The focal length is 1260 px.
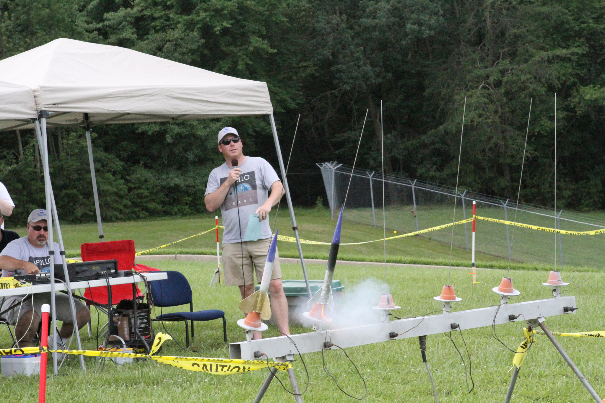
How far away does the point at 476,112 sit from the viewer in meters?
55.4

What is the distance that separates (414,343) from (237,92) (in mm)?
2785

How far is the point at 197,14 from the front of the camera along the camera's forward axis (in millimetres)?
59219

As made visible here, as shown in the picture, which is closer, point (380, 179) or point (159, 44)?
point (380, 179)

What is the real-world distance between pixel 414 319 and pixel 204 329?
25.3 feet

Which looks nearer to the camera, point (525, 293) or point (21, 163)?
point (525, 293)

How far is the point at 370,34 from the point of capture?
64.4 meters

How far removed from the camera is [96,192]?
50.1ft

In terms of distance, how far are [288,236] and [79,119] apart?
24.4 meters

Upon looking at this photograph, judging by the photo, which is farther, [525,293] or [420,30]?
[420,30]

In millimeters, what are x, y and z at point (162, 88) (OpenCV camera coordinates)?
(-1214, -986, 10977)

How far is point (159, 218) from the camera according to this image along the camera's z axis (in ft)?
186

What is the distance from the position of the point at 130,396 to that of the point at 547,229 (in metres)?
11.5

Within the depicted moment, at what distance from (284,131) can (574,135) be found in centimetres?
1607

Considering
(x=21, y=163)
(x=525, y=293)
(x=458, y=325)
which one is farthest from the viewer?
(x=21, y=163)

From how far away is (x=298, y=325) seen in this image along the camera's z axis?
503 inches

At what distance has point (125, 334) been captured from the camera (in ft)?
35.5

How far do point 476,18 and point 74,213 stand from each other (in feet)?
78.5

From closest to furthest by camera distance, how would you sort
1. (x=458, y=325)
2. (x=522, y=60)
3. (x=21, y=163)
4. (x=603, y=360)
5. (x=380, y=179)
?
(x=458, y=325) → (x=603, y=360) → (x=380, y=179) → (x=21, y=163) → (x=522, y=60)

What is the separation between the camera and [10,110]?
949cm

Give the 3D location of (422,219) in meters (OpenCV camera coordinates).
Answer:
(3.89, 0.58, 40.87)

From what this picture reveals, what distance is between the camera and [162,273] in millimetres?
11430

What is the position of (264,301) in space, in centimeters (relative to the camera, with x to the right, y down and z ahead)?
(-15, 39, 491)
